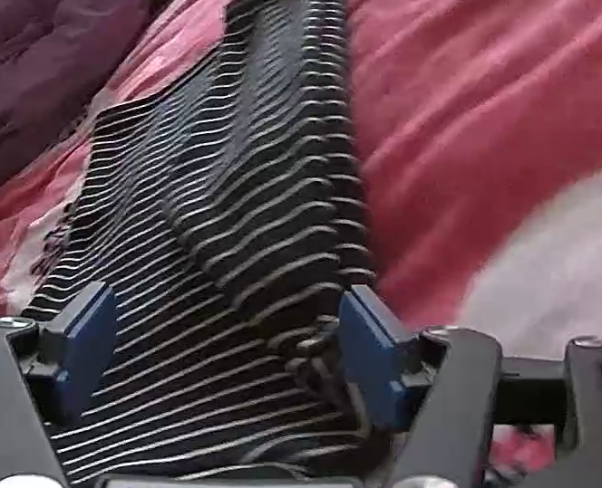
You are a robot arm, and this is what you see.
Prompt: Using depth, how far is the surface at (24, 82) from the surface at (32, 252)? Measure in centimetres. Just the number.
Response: 38.4

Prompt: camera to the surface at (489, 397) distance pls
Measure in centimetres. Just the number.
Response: 8.1

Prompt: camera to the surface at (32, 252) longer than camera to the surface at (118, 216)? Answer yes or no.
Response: Yes

